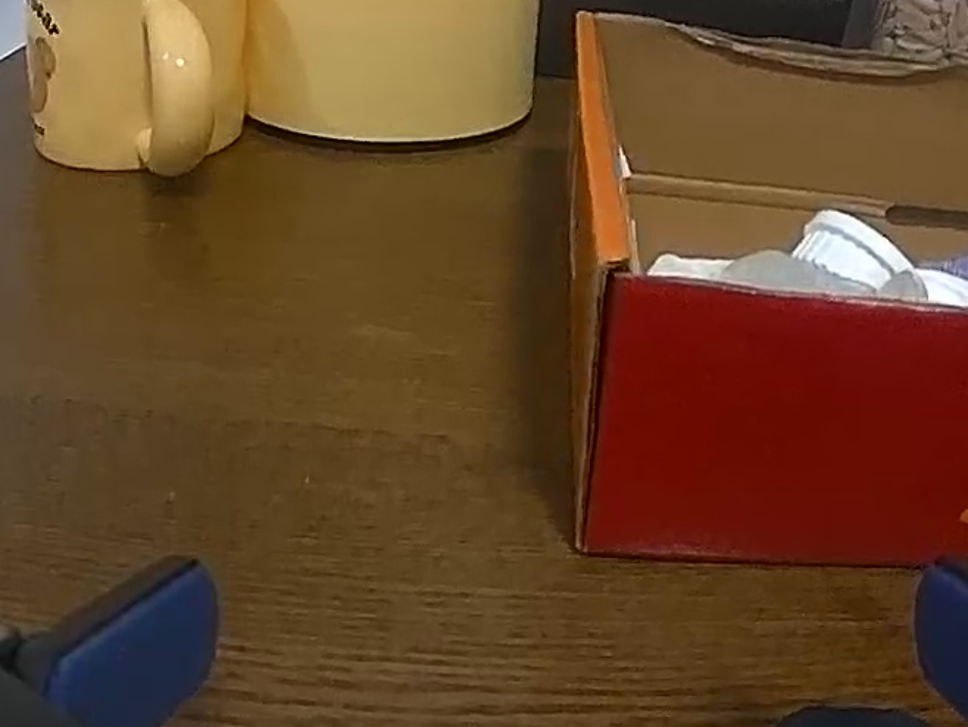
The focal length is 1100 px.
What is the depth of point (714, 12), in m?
0.58
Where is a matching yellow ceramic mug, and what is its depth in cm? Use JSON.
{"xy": [131, 31], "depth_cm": 38.8}
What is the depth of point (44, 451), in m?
0.26
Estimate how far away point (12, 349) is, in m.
0.30
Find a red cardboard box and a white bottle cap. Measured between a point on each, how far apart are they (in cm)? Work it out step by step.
Red cardboard box: at (743, 424), depth ≈ 22.3 cm
White bottle cap: at (842, 245), depth ≈ 29.1 cm
Difference across the image ≈ 5.5 cm
Depth difference = 29.1 − 22.3 = 6.8 cm
Total distance = √(difference across the image² + depth difference²) = √(5.5² + 6.8²) = 8.7 cm
